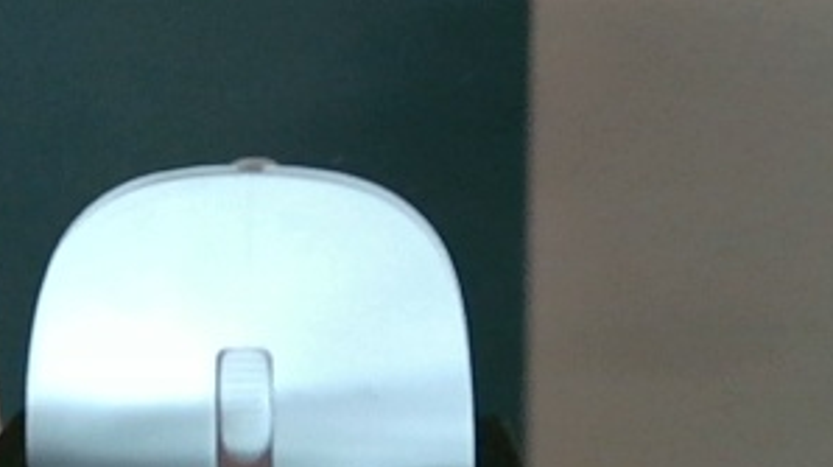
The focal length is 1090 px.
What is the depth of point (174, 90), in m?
0.308
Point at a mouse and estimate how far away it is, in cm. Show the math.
Pixel: (250, 446)
Edge pixels: (29, 455), (473, 455)
Span in the image = 473 − 29 = 444 px
Real span ≈ 5.4 cm
Distance = focal length × real span ÷ span in the image = 1090 × 5.4 ÷ 444 = 13.3 cm
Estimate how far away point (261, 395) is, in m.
0.128
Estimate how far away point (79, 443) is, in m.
0.132
